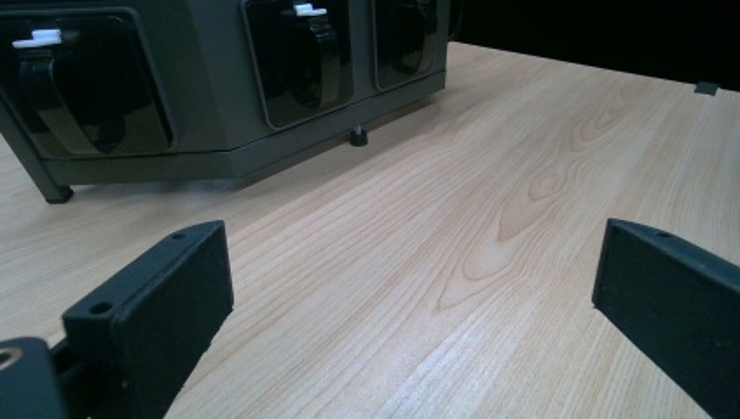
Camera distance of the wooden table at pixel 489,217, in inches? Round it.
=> About 10 inches
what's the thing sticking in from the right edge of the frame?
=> It's a black gripper finger, most likely the robot's own.
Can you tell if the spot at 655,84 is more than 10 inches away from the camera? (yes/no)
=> Yes
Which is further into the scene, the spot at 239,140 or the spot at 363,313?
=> The spot at 239,140
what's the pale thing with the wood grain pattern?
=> a wood-look tabletop or similar flat surface
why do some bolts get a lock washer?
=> It's meant to help keep the bolt from working loose under vibration.
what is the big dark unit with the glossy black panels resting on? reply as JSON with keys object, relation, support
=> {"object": "dark unit with glossy black panels", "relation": "on", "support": "light wood-grain surface"}
